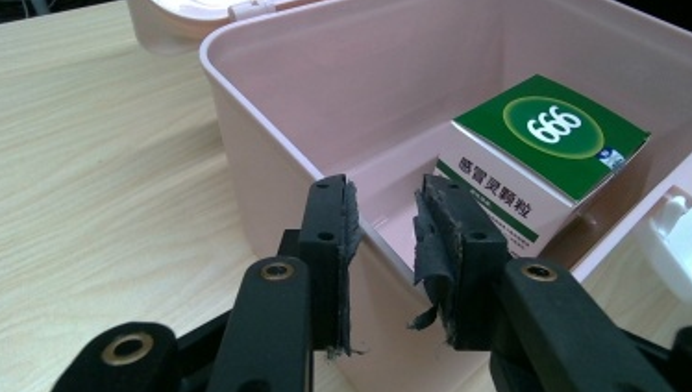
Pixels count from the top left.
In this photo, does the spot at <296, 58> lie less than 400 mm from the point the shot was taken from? yes
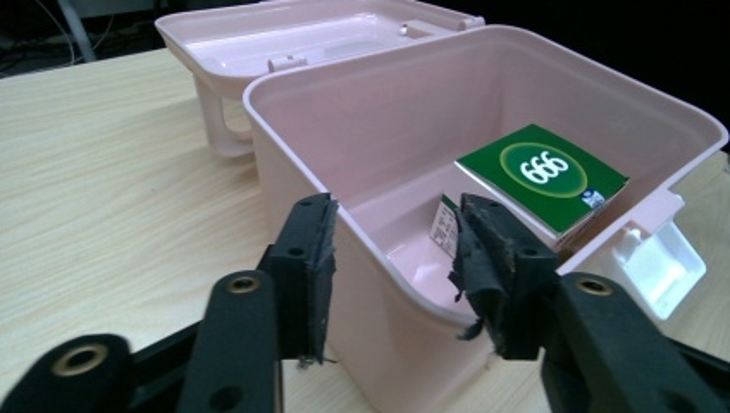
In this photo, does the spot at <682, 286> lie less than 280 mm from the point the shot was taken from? yes
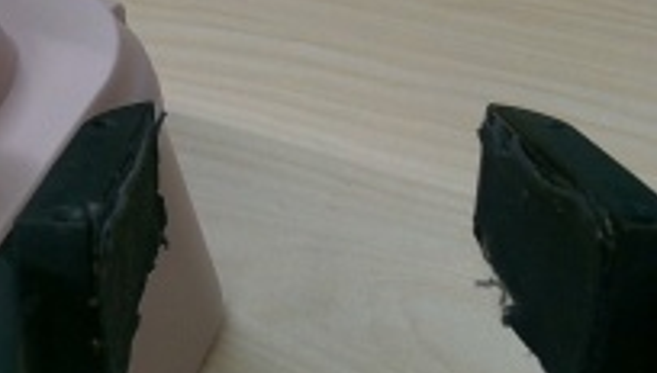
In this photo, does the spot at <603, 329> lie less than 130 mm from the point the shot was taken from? yes
